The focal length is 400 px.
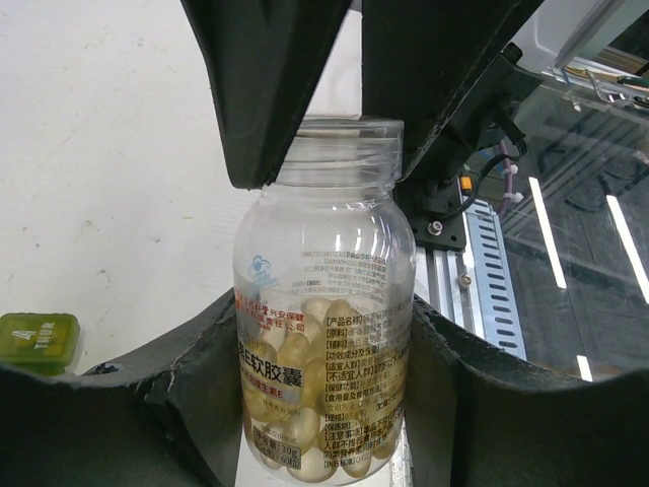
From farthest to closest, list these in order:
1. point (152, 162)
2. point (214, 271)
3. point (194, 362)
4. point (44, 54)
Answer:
point (44, 54)
point (152, 162)
point (214, 271)
point (194, 362)

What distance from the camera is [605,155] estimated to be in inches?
20.85

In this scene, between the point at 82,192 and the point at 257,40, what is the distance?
11.43 inches

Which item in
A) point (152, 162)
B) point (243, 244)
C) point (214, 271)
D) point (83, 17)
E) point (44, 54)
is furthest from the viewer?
point (83, 17)

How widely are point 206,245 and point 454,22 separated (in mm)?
254

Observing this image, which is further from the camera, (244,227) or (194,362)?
(244,227)

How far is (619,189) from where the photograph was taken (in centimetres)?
49.9

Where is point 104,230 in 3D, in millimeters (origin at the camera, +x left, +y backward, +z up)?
(162, -292, 12)

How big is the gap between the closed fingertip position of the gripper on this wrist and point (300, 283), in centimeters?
5.8

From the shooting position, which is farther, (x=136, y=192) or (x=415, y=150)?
(x=136, y=192)

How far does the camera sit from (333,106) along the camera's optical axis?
42.7 cm

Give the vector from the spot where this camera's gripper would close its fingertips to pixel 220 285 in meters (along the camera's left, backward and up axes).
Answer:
(0.077, -0.145, -0.010)

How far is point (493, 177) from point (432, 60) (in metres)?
0.39

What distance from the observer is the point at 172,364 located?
0.247ft

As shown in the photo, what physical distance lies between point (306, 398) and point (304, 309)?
0.02 meters

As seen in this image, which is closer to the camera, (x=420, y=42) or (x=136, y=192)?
(x=420, y=42)

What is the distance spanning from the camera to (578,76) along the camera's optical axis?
0.62m

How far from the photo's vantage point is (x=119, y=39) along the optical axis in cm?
39.3

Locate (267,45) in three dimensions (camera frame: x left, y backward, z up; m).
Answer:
(0.010, -0.068, 0.035)

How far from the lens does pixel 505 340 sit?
341mm

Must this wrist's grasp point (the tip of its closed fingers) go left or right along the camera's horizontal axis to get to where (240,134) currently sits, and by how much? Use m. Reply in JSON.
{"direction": "left", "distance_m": 0.017}

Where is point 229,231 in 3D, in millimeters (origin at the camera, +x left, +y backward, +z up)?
(76, -319, 13)

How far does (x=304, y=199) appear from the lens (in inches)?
3.64

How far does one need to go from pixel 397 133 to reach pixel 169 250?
0.810 feet

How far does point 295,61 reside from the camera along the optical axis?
0.217 feet

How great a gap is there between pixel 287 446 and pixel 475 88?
10.78 inches

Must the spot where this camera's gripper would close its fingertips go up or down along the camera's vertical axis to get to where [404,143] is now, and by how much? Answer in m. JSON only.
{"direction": "up", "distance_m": 0.047}
